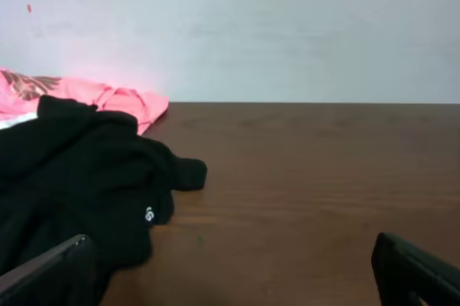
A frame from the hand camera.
Query: Tell the distance of the fingers tips to the black cloth @ (77, 177). Report lengths in cm. Roughly is fine. Answer in a sentence.
Result: The black cloth @ (77, 177) lies roughly 21 cm from the fingertips.
